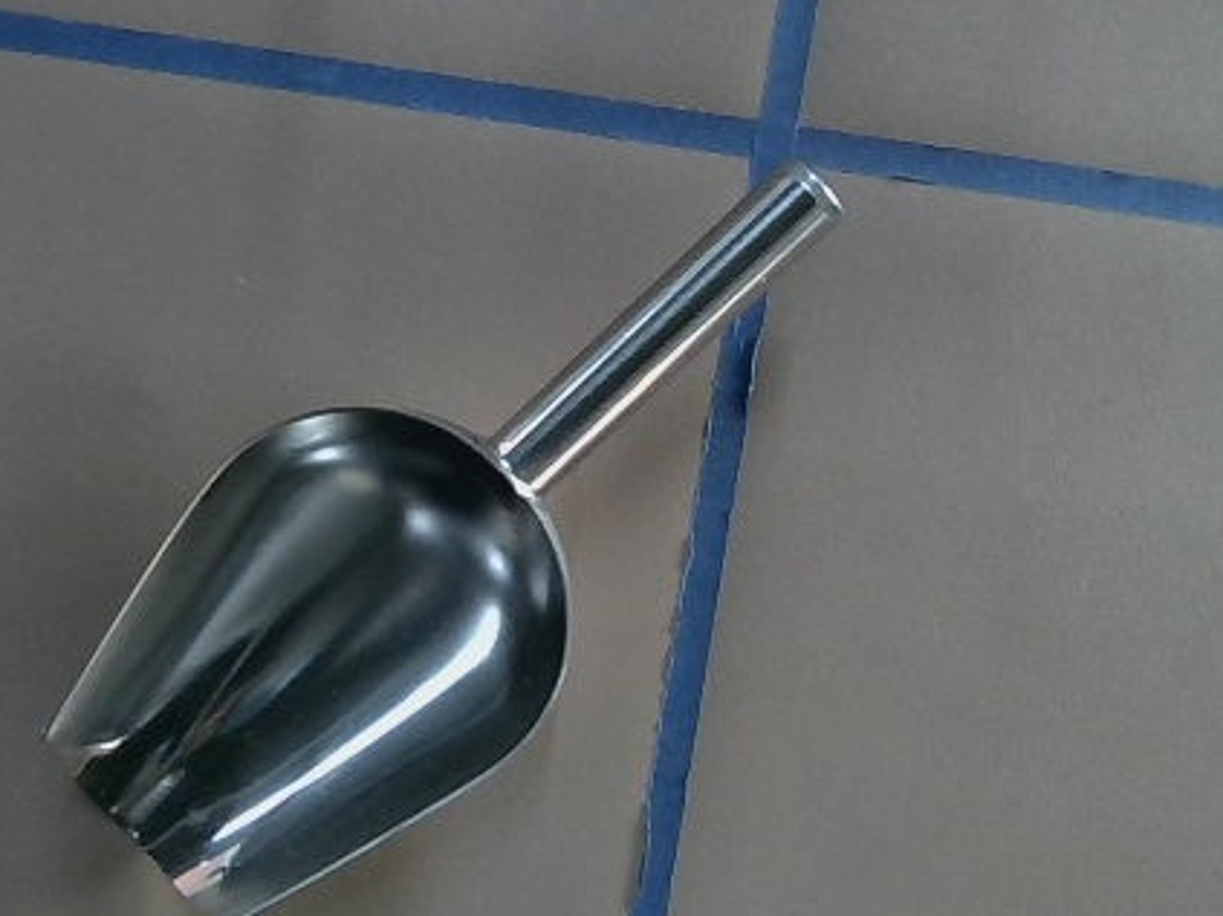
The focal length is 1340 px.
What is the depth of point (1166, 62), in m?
0.347
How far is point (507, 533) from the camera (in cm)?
31.8
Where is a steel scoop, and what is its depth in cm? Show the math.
Location: (339, 642)
Opposite edges: (136, 840), (805, 172)
Apparent size = √((805 − 136)² + (840 − 172)²) = 945 px
Real size ≈ 23.4 cm
Distance from the camera = focal length × real size / apparent size = 1340 × 23.4 / 945 = 33.2 cm
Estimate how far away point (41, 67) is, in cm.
35.7
